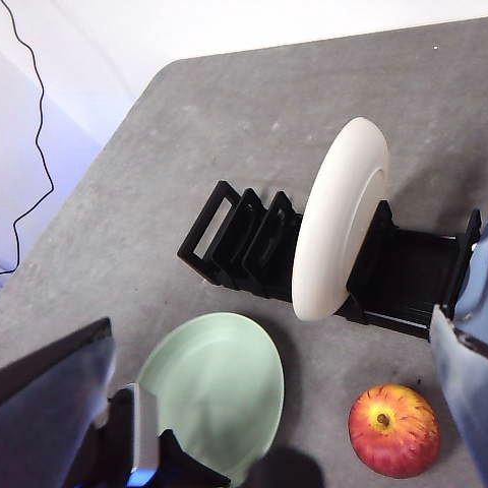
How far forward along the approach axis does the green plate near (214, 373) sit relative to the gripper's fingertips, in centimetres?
33.1 centimetres
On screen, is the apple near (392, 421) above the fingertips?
no
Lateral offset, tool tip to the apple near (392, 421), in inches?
right by 3.7 inches
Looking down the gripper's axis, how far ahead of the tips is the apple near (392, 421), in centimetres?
17.8 centimetres
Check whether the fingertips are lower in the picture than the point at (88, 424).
no
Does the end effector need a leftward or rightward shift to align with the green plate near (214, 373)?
left
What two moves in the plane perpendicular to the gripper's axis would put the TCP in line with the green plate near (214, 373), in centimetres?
left by 7.4 centimetres, down by 26.6 centimetres
